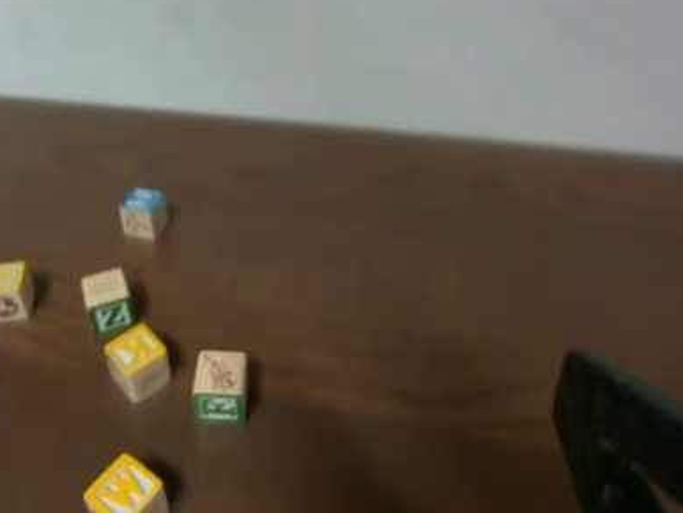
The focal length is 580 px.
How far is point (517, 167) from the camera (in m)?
0.562
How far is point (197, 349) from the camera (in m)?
0.396
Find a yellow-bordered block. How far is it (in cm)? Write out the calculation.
Pixel: (133, 351)
Edges: (120, 334), (156, 388)
Apparent size = √((156 − 120)² + (388 − 334)²) = 65 px
Physical size ≈ 4.1 cm
Distance from the camera = focal length × physical size / apparent size = 580 × 4.1 / 65 = 36.6 cm
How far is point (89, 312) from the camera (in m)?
0.391
